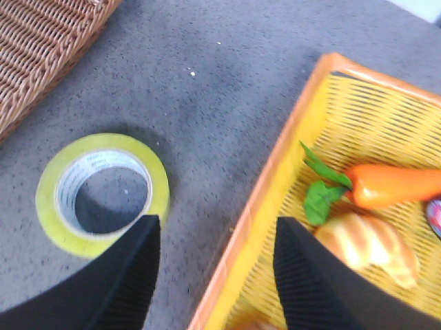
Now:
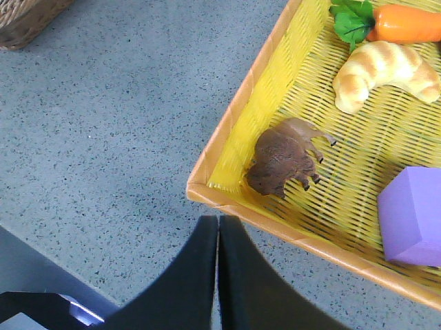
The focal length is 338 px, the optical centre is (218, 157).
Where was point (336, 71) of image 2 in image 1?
hidden
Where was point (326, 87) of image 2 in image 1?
hidden
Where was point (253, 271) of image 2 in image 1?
on the gripper
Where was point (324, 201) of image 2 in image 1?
out of view
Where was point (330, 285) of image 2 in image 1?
out of view
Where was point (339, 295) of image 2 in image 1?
out of view
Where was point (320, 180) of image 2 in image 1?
out of view
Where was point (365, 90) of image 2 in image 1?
hidden
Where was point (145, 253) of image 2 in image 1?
out of view
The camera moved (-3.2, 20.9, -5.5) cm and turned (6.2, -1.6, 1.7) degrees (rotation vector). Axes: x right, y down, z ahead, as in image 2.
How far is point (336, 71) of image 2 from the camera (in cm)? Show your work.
Same point in image 1: hidden, so can't triangulate
Depth by eye: about 37.7 cm
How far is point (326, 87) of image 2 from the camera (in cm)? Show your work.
Same point in image 1: hidden, so can't triangulate
Depth by eye: about 36.7 cm
